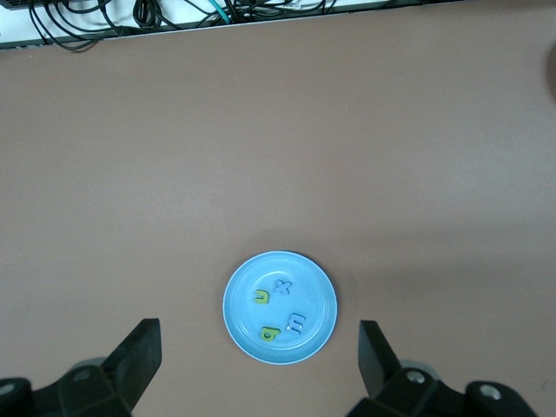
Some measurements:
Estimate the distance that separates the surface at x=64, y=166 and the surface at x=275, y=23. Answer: Around 47.7cm.
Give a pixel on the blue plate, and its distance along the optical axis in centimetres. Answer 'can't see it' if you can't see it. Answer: x=239, y=317, 60.5cm
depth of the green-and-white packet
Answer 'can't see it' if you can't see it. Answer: can't see it
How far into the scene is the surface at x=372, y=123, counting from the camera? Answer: Around 60.3cm.
